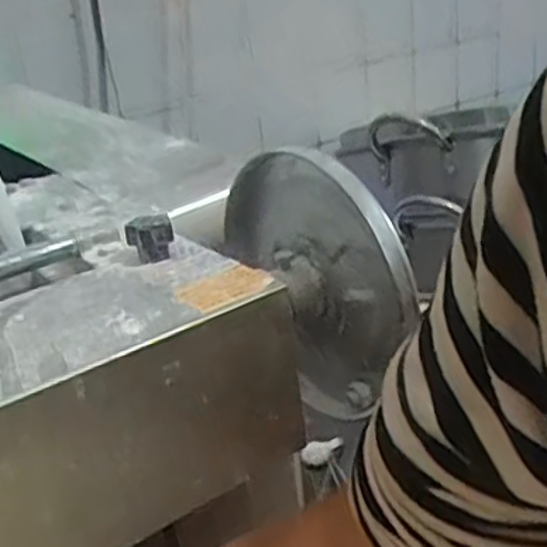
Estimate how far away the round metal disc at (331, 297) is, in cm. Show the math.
Opposite edges: (243, 167), (371, 413)
Real size ≈ 14.6 cm
Size in pixels = √((371 - 243)² + (413 - 167)²) = 277 px
Focal length ≈ 810 px
Depth = focal length · real size / size in pixels = 810 · 14.6 / 277 = 42.7 cm
